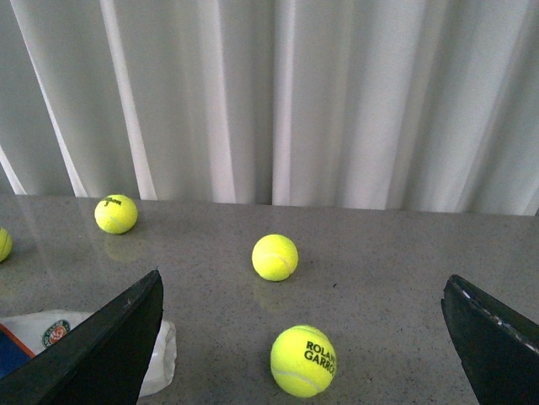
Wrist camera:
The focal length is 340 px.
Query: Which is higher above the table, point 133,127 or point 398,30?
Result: It's point 398,30.
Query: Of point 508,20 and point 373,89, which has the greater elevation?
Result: Point 508,20 is higher.
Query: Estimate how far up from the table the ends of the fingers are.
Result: I'd estimate 27.5 centimeters.
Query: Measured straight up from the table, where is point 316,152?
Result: It's 11.6 centimeters up.
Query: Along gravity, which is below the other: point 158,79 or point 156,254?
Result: It's point 156,254.
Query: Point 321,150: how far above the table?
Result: Its height is 11.9 centimeters.
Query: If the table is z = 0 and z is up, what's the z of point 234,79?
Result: Its height is 25.2 centimeters.
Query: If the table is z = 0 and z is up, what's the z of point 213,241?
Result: It's 0.0 centimeters up.
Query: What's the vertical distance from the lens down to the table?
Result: The camera is at 34.4 centimeters.
